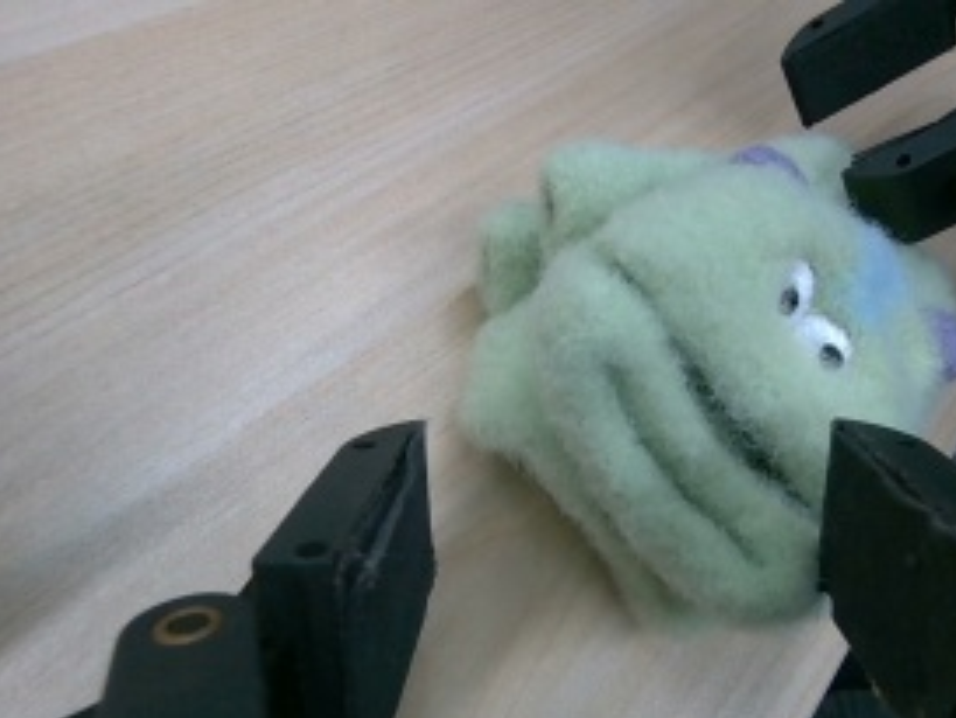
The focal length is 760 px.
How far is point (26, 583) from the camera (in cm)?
10.6
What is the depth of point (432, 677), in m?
0.122
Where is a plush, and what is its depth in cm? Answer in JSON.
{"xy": [716, 316], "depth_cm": 11.3}
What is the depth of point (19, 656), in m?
0.102
